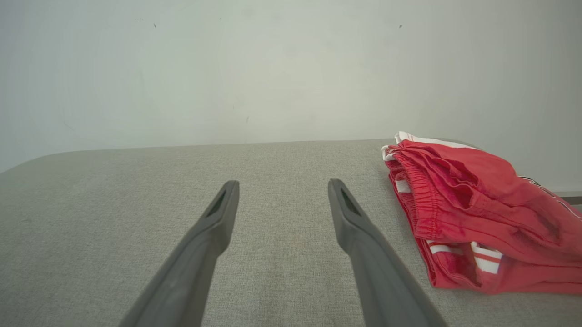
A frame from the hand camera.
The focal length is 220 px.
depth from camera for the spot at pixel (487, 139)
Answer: Roughly 59.8 centimeters from the viewpoint.
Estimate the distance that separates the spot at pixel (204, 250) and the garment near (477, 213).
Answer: My estimate is 20.6 centimeters.
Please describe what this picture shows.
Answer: Two dark gripper fingers extend over a grey textured surface in front of a pale wall, with crumpled red and white fabric lying to the right.
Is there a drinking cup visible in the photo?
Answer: No, there is not.
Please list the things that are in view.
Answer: Red and white fabric, two gripper fingers, a grey surface, a pale wall
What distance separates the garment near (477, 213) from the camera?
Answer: I'd estimate 17.2 centimeters.
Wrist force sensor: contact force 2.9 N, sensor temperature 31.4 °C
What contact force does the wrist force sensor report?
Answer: 2.9 N
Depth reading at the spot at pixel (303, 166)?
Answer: Depth: 35.7 centimeters.
